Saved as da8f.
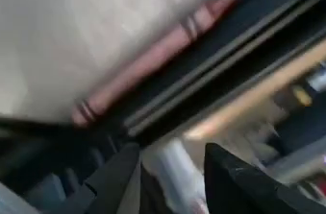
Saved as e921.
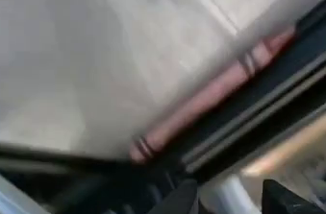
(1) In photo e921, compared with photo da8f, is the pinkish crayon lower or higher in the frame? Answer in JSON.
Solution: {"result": "lower"}
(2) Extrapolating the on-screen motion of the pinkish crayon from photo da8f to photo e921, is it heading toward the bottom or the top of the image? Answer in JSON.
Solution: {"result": "the bottom"}
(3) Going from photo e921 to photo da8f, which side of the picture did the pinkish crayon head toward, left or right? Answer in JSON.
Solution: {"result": "left"}
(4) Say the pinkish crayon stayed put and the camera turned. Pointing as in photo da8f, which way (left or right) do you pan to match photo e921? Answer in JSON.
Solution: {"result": "left"}
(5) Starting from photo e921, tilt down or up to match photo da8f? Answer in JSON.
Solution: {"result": "down"}
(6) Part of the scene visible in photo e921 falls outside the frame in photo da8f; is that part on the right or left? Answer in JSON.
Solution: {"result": "left"}
